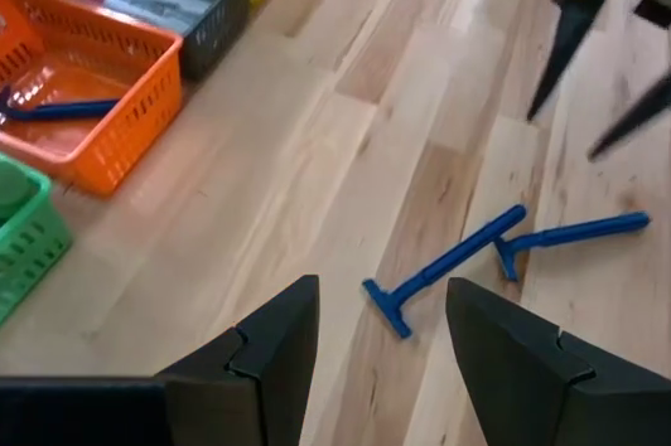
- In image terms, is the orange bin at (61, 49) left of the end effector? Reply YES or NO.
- YES.
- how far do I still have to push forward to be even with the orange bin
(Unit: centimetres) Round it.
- Looks like 24 centimeters.
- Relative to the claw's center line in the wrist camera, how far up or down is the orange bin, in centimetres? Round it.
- You need 8 centimeters up.
